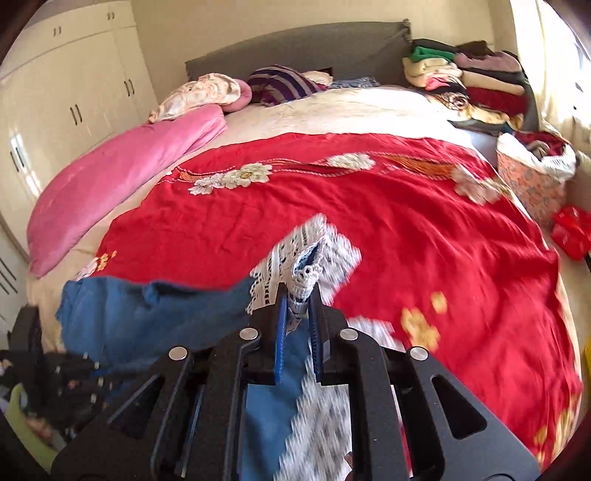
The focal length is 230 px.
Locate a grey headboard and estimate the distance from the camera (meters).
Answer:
[295,48], 1.467 meters

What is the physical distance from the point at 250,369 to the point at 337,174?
1.291 feet

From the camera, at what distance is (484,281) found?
194 mm

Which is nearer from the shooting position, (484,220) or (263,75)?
(484,220)

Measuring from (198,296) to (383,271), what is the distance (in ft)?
0.711

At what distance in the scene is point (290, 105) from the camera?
1153 mm

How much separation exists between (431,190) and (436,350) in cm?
25.1

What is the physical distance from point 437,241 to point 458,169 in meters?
0.210

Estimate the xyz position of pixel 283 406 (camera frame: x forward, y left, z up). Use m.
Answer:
(0.157, 0.009, -0.148)

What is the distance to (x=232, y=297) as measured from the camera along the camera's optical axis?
0.236 meters

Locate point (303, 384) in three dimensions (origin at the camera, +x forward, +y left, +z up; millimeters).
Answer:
(170, -8, -131)

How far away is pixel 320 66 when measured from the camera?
151.5cm

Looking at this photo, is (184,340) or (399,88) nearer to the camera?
(184,340)

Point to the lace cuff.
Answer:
[306, 259]

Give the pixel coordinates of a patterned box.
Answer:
(532,182)

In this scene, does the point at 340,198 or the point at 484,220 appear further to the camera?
the point at 340,198

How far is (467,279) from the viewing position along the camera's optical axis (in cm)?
19.8

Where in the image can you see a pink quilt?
[110, 178]

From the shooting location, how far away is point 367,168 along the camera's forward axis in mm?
417

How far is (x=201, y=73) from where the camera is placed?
173.6 cm

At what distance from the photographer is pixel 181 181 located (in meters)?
0.553
